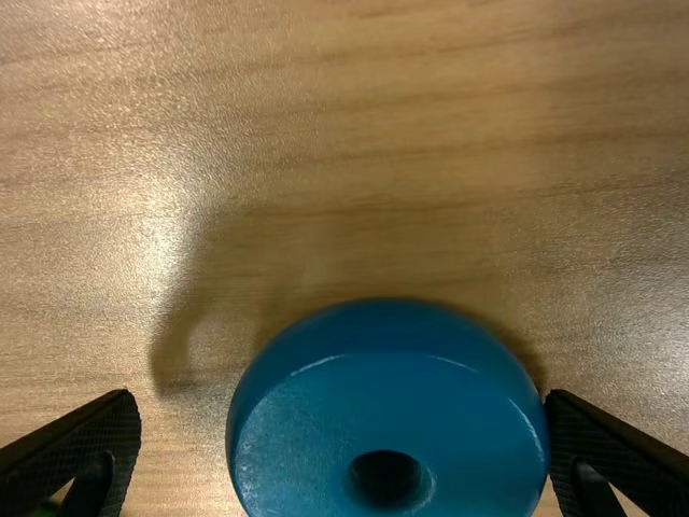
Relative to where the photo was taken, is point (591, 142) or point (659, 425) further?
point (659, 425)

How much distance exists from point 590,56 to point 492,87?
1.7 centimetres

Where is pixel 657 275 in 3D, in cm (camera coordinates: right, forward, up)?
(6.6, 8.5, -0.3)

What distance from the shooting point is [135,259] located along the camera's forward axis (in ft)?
0.299

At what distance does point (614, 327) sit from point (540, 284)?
0.066 ft

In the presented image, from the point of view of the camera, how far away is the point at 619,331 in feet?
0.297

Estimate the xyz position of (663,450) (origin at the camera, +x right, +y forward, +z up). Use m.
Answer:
(0.050, 0.064, -0.029)

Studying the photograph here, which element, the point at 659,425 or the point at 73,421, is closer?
the point at 73,421

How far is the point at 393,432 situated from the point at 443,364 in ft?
0.056

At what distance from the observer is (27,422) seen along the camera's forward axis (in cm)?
11.1

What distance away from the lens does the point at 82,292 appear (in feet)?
0.312

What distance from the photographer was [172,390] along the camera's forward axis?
4.09 inches

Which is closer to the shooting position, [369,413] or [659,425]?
[369,413]

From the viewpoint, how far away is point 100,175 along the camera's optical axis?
3.34 inches

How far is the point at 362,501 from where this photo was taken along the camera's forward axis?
3.43 inches

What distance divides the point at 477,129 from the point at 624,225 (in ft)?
0.118

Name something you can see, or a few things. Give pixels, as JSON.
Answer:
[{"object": "dark blue ring", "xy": [323, 442]}]

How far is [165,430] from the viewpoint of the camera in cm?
10.9
